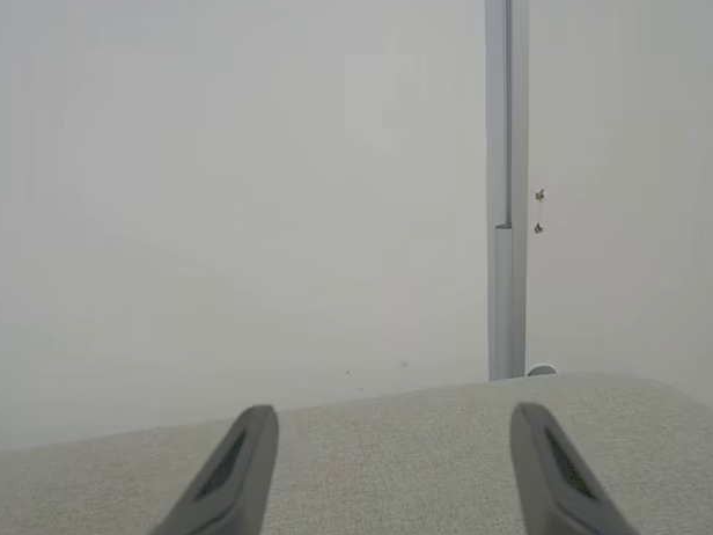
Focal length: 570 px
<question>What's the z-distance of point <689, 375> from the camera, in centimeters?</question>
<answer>77.5 cm</answer>
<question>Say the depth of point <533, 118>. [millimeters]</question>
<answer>646 mm</answer>
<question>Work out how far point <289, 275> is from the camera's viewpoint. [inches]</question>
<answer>23.8 in</answer>
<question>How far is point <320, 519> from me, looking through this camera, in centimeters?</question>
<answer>32.5 cm</answer>
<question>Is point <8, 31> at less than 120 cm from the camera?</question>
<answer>yep</answer>
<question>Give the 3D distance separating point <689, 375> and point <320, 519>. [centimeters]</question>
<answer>66.5 cm</answer>
